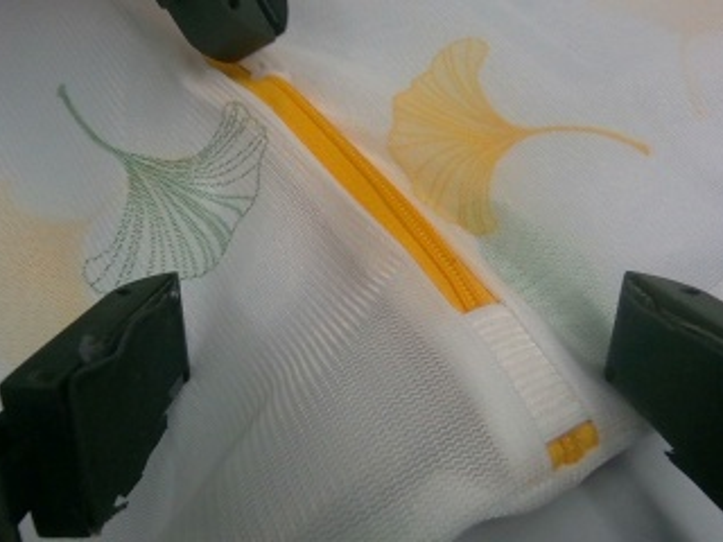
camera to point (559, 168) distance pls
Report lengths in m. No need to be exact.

It's about 0.12 m away.

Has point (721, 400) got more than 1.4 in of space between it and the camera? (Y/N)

Y

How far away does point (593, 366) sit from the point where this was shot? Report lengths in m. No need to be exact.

Around 0.08 m.

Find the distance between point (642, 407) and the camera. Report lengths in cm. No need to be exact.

8 cm.

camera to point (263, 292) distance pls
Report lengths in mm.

Roughly 101 mm from the viewpoint.

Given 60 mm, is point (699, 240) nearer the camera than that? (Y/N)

N

